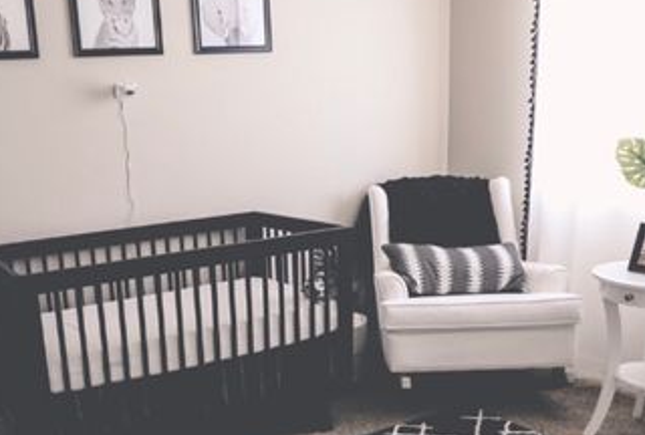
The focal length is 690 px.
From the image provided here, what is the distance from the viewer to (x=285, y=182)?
3.50 metres

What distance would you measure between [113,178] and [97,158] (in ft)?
0.37

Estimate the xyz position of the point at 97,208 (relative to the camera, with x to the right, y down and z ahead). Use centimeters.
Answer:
(-97, -4, 290)

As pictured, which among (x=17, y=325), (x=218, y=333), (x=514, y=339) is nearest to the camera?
(x=17, y=325)

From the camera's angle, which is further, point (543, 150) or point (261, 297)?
point (543, 150)

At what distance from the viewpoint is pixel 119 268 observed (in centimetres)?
227

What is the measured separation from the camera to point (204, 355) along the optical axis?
250cm

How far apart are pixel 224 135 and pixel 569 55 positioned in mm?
1542

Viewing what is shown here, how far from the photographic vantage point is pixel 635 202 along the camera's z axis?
128 inches

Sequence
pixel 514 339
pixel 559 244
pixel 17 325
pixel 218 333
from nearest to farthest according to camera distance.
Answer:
1. pixel 17 325
2. pixel 218 333
3. pixel 514 339
4. pixel 559 244

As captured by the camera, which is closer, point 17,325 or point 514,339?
point 17,325

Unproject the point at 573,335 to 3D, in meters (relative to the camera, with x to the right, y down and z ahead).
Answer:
(0.98, 0.49, 3.04)

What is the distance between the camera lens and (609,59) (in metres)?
3.30

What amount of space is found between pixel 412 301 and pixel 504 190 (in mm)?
806

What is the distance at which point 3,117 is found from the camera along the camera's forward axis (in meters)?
2.64

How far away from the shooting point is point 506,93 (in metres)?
3.78

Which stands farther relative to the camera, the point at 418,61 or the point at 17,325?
the point at 418,61

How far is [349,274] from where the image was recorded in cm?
286

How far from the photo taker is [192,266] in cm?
242

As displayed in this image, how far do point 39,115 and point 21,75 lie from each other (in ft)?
0.55

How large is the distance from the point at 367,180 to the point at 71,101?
5.34 ft

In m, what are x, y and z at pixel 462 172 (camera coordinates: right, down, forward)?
(0.71, -0.22, 4.03)

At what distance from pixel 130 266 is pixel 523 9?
93.1 inches
